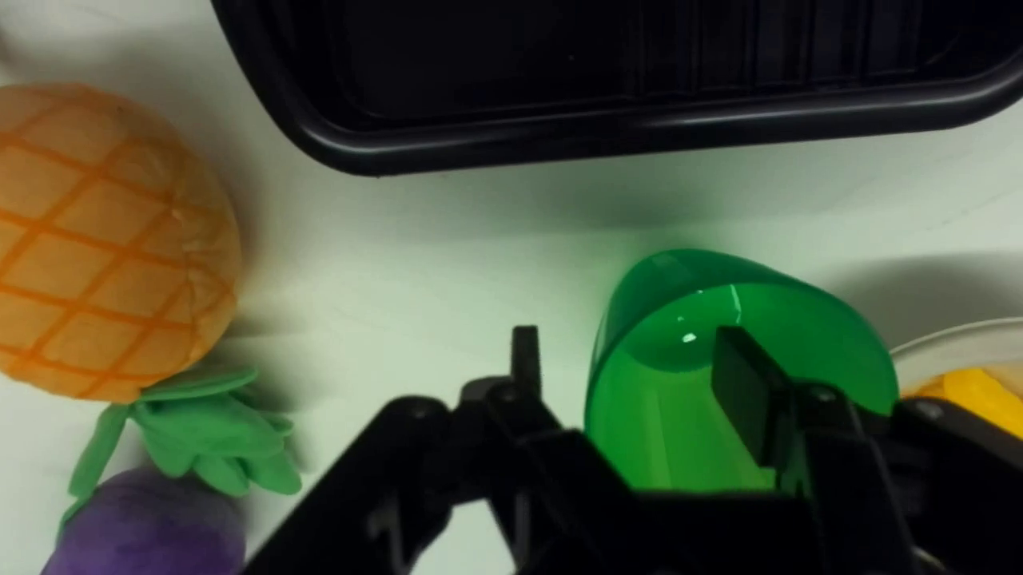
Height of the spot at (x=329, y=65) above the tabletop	0 millimetres.
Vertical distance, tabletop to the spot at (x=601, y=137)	26 millimetres.
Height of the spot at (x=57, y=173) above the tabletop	62 millimetres.
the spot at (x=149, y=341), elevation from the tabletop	55 millimetres.
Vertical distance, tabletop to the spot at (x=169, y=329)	51 millimetres.
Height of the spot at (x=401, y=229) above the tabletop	0 millimetres.
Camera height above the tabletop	211 millimetres.
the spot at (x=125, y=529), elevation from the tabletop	46 millimetres.
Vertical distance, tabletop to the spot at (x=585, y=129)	26 millimetres.
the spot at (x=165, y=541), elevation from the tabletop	43 millimetres.
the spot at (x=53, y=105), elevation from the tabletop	52 millimetres.
